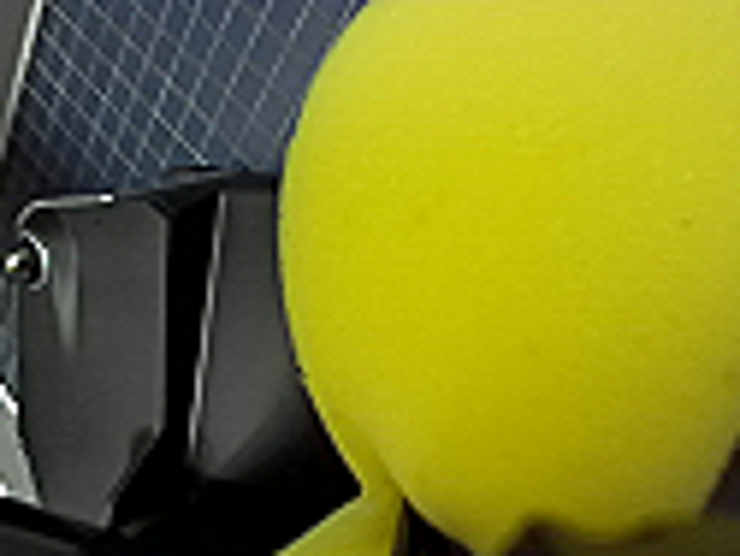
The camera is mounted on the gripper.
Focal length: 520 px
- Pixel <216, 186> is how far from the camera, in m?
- About 0.450 m from the camera.
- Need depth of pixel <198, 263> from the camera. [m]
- It's roughly 0.432 m from the lens.
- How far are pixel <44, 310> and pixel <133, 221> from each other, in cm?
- I get 15.7 cm.
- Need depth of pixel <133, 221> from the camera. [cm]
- 42.2 cm.
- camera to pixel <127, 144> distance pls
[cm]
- About 79.9 cm.
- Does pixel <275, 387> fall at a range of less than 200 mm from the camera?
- no
